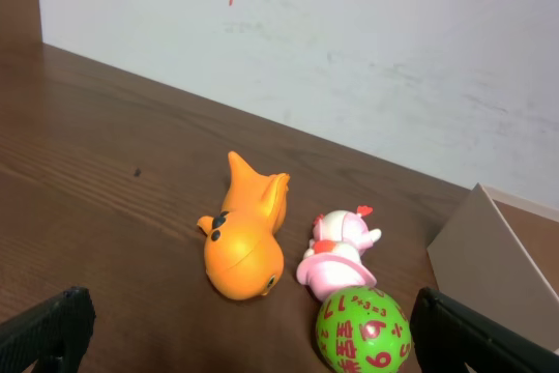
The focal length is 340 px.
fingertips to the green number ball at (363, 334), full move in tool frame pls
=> 78 millimetres right, 111 millimetres down, 85 millimetres forward
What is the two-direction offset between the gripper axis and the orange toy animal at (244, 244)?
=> 1 millimetre left, 79 millimetres down
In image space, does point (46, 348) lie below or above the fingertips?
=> below
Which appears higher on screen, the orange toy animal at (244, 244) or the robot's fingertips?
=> the orange toy animal at (244, 244)
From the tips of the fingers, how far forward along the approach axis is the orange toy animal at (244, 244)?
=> 140 millimetres
